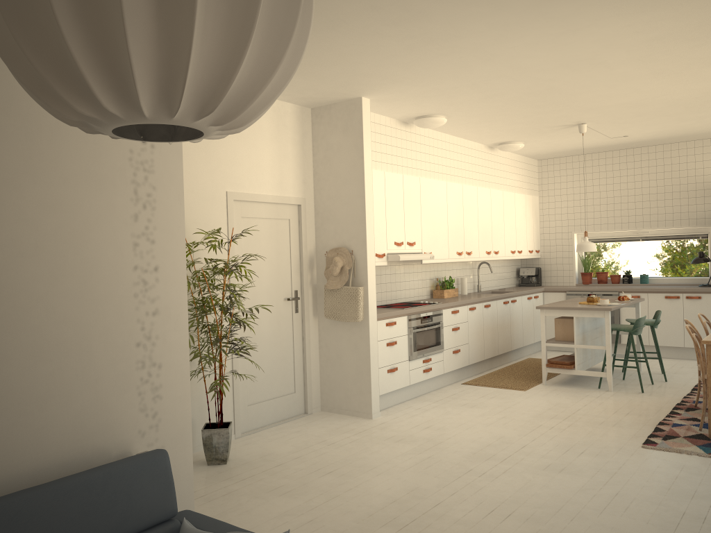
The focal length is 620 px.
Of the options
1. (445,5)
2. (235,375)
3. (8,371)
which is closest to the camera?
(8,371)

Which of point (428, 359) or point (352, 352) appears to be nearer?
point (352, 352)

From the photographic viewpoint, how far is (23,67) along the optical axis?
94 centimetres

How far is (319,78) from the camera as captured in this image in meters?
4.91

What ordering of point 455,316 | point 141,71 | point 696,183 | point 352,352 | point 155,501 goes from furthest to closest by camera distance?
1. point 696,183
2. point 455,316
3. point 352,352
4. point 155,501
5. point 141,71

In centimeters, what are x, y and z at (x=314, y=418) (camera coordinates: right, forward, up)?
(-37, 564, -143)

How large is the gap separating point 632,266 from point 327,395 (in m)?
5.46

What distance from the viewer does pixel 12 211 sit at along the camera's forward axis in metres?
2.04

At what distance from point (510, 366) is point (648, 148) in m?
3.73

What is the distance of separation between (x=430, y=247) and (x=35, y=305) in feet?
17.2

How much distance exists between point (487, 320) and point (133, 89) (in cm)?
700

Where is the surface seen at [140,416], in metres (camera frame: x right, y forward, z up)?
(-0.84, 2.40, -0.60)

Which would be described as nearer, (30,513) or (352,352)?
(30,513)

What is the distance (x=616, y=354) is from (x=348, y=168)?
4220 mm

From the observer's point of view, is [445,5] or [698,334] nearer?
[445,5]

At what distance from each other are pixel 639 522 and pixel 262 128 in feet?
13.3

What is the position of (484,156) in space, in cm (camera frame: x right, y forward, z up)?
(171, 814, 140)

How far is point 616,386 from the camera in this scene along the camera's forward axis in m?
6.53

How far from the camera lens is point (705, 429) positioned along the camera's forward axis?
4.86m

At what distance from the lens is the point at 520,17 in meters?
3.78

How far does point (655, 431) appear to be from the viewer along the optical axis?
4.83 m

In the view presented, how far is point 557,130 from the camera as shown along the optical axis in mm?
7358

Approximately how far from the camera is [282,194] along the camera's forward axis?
556cm
